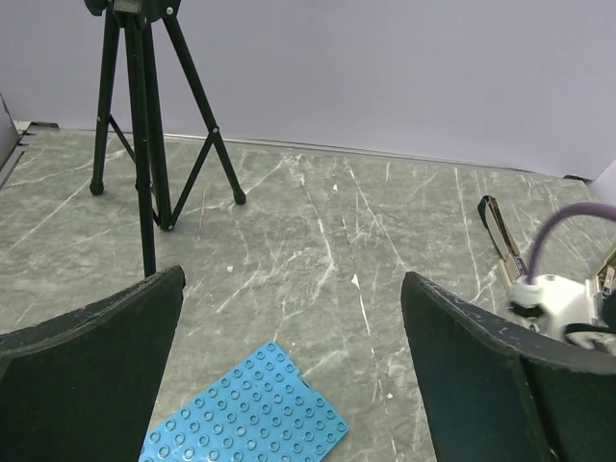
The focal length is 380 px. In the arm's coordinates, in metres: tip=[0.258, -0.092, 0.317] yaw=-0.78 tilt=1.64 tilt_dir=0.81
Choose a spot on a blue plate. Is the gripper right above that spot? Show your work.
Blue plate: at (245, 414)
Where the gripper would land: (235, 460)
Gap right in the picture ≈ 0.004 m
Gap up in the picture ≈ 0.037 m
Picture right, in the arm's axes = (cos(yaw), sin(yaw)) = (cos(-0.78), sin(-0.78)) = (0.711, -0.703)
Picture up, in the arm's axes = (-sin(yaw), cos(yaw)) = (0.703, 0.711)
Move = gap right × picture right + gap up × picture up = 0.004 × (0.711, -0.703) + 0.037 × (0.703, 0.711) = (0.029, 0.023) m
New position = tip + move = (0.258, -0.092) + (0.029, 0.023) = (0.287, -0.069) m
Distance to move = √(0.029² + 0.023²) = 0.037 m
Lined up (within 0.02 m)? 0.037 ≥ 0.02, so no
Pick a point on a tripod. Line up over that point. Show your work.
Tripod: at (144, 144)
Where the gripper would land: (235, 460)
Gap right in the picture ≈ -0.132 m
Gap up in the picture ≈ 0.218 m
Picture right, in the arm's axes = (cos(yaw), sin(yaw)) = (cos(-0.78), sin(-0.78)) = (0.711, -0.703)
Picture up, in the arm's axes = (-sin(yaw), cos(yaw)) = (0.703, 0.711)
Move = gap right × picture right + gap up × picture up = -0.132 × (0.711, -0.703) + 0.218 × (0.703, 0.711) = (0.059, 0.248) m
New position = tip + move = (0.258, -0.092) + (0.059, 0.248) = (0.317, 0.156) m
Distance to move = √(0.059² + 0.248²) = 0.255 m
Lined up before moving (within 0.02 m)? 0.255 ≥ 0.02, so no
